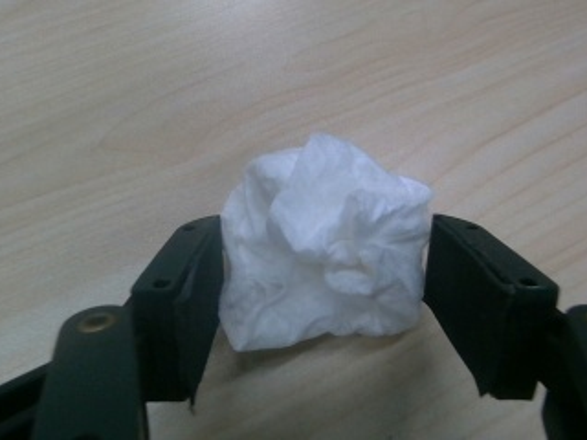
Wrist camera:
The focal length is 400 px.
- Can you tell me which is farther away, point x=331, y=114 or point x=0, y=378?
= point x=331, y=114
- Give the pixel coordinates of a paper wad.
= x=325, y=242
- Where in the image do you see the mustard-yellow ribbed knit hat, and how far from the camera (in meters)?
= not in frame
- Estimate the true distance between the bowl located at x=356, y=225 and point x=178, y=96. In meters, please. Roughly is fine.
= not visible
